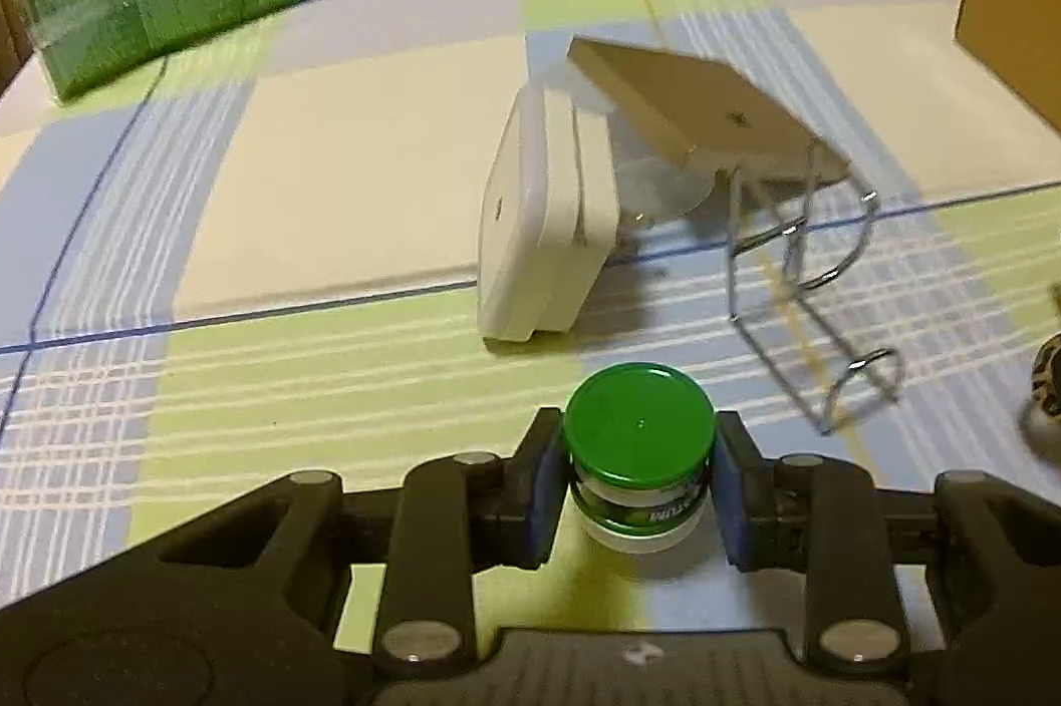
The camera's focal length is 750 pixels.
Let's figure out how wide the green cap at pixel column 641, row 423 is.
0.028 m.
